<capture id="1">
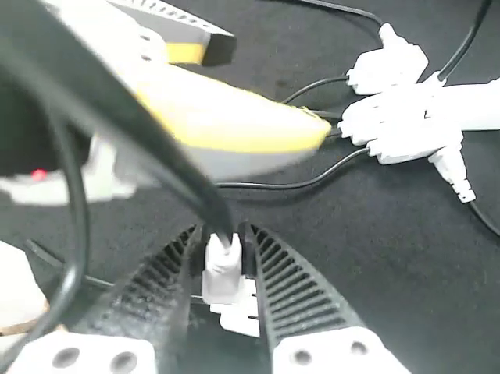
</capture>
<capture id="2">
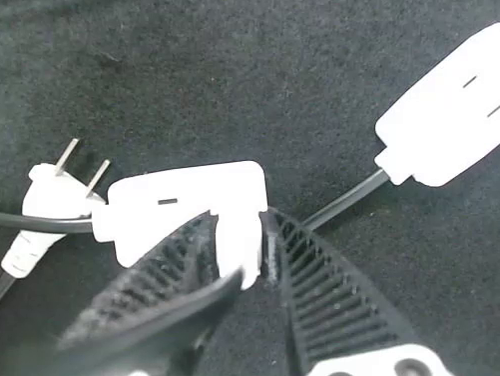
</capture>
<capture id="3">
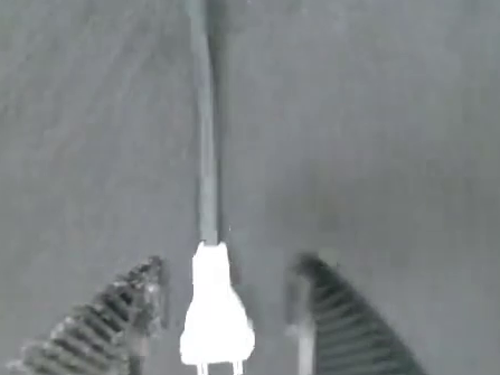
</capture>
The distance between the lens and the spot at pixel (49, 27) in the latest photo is 13.6 cm.
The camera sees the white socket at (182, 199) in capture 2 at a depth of 13.6 cm.
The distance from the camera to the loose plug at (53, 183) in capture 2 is 15.4 cm.
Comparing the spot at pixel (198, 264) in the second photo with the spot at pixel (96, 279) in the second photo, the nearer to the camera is the spot at pixel (198, 264) in the second photo.
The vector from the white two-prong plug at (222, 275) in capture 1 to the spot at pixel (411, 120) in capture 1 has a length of 18.8 cm.
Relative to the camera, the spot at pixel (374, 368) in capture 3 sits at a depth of 9.1 cm.
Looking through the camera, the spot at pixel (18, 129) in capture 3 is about 14.7 cm away.
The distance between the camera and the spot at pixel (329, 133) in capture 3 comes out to 15.4 cm.
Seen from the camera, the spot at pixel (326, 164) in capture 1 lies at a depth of 25.4 cm.
